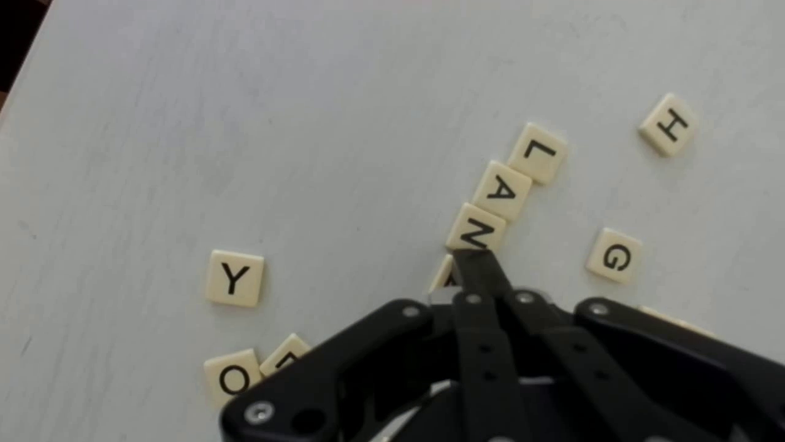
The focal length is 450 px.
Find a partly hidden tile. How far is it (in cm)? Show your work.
Pixel: (233, 373)
Opposite edges: (207, 385), (259, 371)
Size in pixels = √((259 - 207)² + (385 - 371)²) = 54 px
Physical size ≈ 1.9 cm
Distance = focal length × physical size / size in pixels = 450 × 1.9 / 54 = 15.8 cm
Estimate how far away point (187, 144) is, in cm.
15.9
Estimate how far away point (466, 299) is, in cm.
12.7
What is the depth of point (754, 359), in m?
0.100
